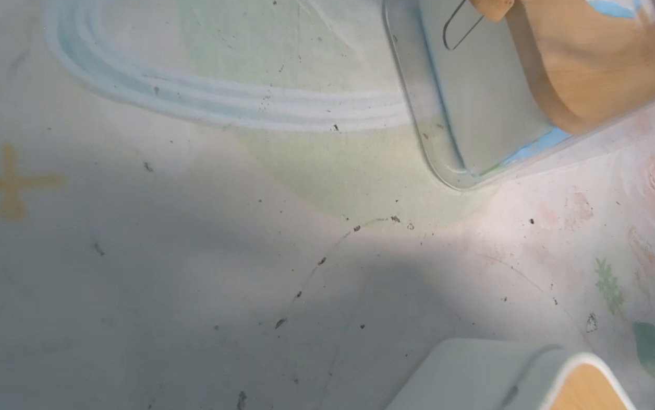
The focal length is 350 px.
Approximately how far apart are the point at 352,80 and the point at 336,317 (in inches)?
4.29

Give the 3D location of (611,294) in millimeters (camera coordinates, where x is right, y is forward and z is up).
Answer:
(191, 205, -55)

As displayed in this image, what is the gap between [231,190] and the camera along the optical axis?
0.155 meters

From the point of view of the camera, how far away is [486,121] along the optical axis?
163 millimetres

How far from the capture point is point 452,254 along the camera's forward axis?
0.176 meters

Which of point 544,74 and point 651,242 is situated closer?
point 544,74

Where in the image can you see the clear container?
[458,80]

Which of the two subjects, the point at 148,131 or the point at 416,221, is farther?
the point at 416,221

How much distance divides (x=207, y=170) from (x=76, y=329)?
0.069 metres

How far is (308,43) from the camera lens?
18.2cm

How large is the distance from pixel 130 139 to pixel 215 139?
0.030 metres

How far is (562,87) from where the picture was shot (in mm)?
115

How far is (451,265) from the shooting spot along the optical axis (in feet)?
0.573

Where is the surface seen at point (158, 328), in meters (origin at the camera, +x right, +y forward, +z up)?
(-0.061, 0.136, -0.044)

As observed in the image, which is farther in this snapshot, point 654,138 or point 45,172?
point 654,138

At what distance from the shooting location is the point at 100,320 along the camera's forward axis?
0.434ft

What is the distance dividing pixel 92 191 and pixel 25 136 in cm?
2.6

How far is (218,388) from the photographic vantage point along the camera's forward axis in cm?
13.5
